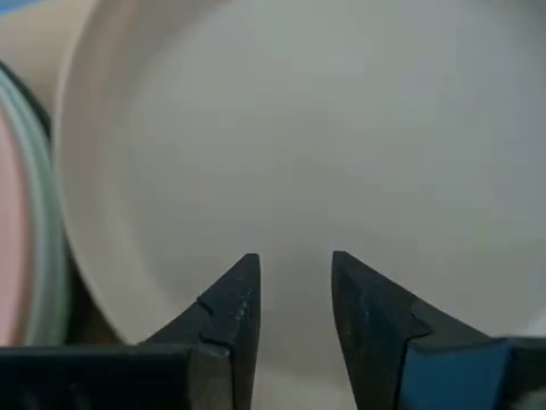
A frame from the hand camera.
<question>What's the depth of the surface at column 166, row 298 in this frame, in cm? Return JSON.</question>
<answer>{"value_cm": 12.2}</answer>
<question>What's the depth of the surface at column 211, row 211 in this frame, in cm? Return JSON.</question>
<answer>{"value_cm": 13.3}</answer>
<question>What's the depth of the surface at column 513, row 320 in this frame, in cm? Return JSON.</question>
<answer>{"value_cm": 12.0}</answer>
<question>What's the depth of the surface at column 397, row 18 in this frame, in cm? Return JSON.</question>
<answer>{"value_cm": 13.8}</answer>
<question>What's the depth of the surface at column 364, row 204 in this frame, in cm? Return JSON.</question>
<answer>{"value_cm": 13.0}</answer>
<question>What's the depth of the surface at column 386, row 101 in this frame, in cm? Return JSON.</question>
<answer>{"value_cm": 13.4}</answer>
